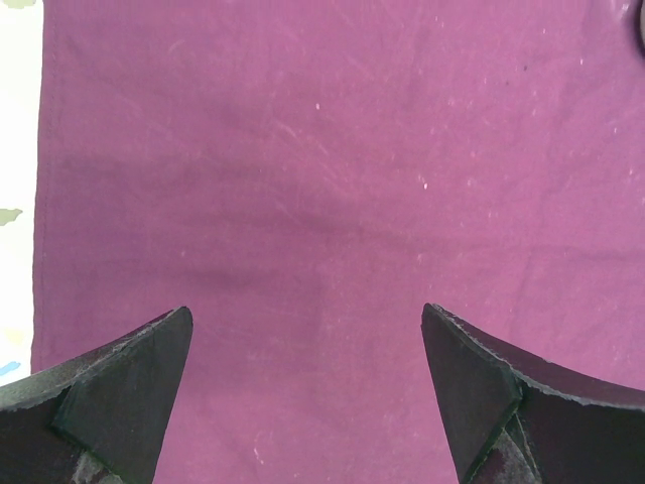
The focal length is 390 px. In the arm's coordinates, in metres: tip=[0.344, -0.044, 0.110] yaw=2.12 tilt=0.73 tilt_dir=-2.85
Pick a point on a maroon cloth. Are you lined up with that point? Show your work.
Maroon cloth: at (300, 171)
Spot straight below the gripper: (279, 263)
Offset right in the image ≈ 0.013 m
Offset up in the image ≈ 0.054 m
Image right, in the arm's axes = (cos(yaw), sin(yaw)) = (cos(2.12), sin(2.12)) = (-0.522, 0.853)
Image up, in the arm's axes = (-sin(yaw), cos(yaw)) = (-0.853, -0.522)
Move = offset right × image right + offset up × image up = 0.013 × (-0.522, 0.853) + 0.054 × (-0.853, -0.522) = (-0.053, -0.017) m
Goal = tip + move = (0.344, -0.044) + (-0.053, -0.017) = (0.291, -0.061) m
Length of the move = √((-0.053)² + (-0.017)²) = 0.056 m
Lined up (within 0.02 m)? 0.056 ≥ 0.02, so no
